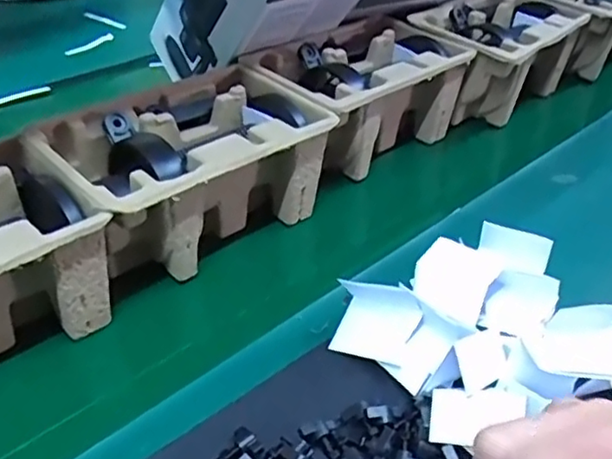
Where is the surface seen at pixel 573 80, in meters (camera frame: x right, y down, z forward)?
(0.386, -0.214, 0.900)

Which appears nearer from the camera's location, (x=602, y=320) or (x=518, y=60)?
(x=602, y=320)

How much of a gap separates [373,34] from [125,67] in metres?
0.405

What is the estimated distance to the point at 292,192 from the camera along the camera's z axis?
1.894 ft

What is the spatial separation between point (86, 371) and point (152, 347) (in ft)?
0.180

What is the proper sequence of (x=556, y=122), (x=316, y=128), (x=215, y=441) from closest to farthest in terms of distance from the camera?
(x=215, y=441)
(x=316, y=128)
(x=556, y=122)

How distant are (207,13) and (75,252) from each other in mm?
327

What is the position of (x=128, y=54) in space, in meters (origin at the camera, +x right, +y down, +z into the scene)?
(-0.264, -0.260, 0.934)

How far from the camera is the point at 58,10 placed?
3.413 ft

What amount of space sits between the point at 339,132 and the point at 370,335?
0.232 m

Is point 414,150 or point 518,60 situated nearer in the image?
point 518,60

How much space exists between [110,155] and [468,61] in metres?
0.385

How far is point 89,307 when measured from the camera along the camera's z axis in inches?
18.20

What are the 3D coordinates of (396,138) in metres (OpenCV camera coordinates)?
(0.102, -0.102, 0.707)

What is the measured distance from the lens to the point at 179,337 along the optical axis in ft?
1.753

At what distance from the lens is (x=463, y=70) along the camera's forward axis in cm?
67.4

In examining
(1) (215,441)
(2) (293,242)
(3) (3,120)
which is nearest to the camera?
(1) (215,441)

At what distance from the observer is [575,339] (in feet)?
1.536

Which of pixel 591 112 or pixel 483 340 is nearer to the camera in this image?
pixel 483 340

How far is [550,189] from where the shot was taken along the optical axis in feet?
2.180

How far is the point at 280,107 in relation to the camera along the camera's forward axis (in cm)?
56.7

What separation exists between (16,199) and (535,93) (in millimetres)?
651

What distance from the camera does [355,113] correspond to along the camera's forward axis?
0.593m
